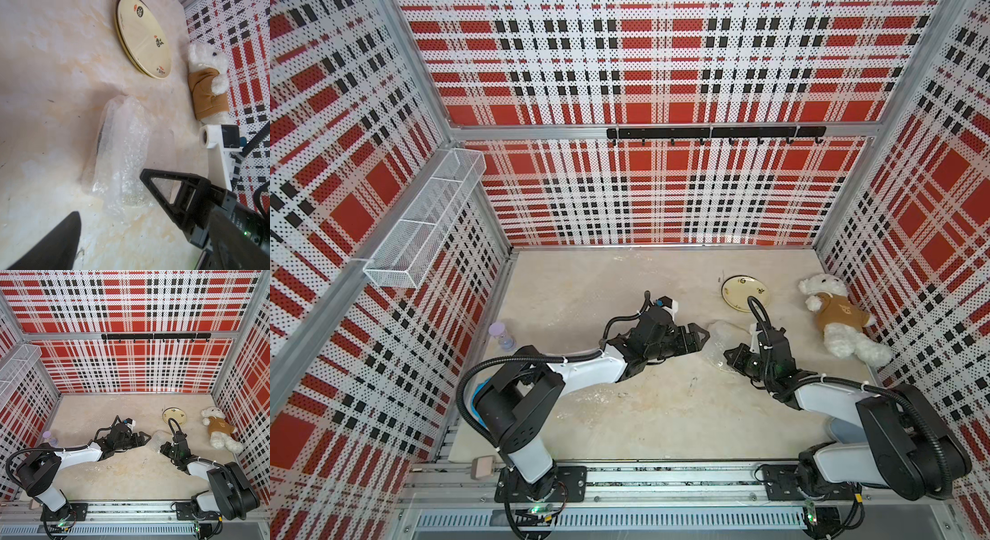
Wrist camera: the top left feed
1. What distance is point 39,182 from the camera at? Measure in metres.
0.158
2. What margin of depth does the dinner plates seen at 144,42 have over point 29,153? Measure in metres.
0.154
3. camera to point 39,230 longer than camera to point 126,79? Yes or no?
no
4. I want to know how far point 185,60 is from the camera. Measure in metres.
0.479
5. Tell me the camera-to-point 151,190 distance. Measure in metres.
0.203
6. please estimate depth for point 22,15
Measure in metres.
0.168
